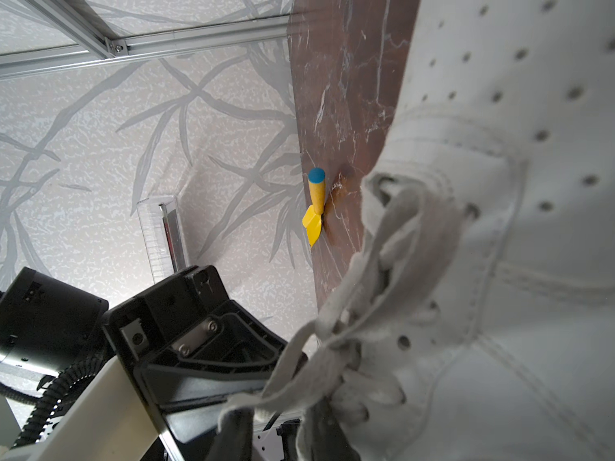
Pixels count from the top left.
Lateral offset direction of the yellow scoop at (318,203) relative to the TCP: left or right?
right

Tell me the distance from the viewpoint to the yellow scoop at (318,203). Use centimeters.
45.3 centimeters

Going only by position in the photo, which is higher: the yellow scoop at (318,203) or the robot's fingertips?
the yellow scoop at (318,203)

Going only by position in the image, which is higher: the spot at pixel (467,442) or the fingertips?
the fingertips

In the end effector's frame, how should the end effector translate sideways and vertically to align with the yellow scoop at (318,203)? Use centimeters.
right: 7.2 centimeters, down: 5.9 centimeters

